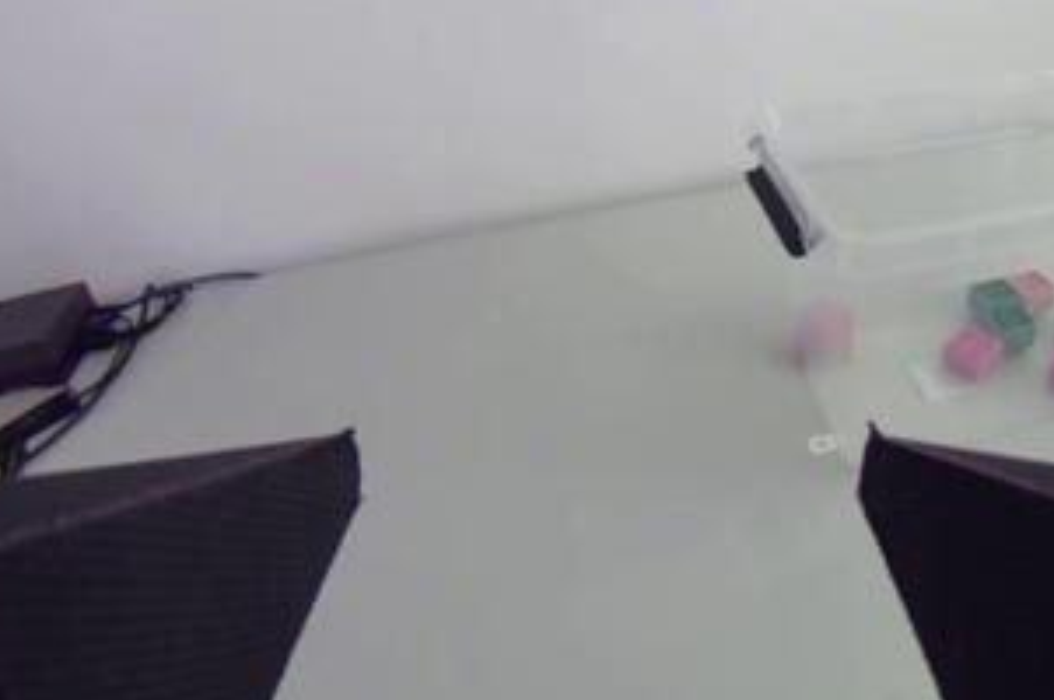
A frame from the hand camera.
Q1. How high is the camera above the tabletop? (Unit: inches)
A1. 14.6

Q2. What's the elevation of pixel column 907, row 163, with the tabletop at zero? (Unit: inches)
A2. 5.1

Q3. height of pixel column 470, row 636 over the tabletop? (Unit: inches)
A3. 0.0

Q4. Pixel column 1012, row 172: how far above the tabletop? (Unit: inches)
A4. 4.3

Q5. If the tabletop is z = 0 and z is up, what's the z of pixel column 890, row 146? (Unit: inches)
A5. 5.7

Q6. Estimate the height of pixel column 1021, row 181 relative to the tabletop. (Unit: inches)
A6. 4.0

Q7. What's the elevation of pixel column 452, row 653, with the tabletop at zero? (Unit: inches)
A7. 0.0

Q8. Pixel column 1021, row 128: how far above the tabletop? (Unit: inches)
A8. 5.6

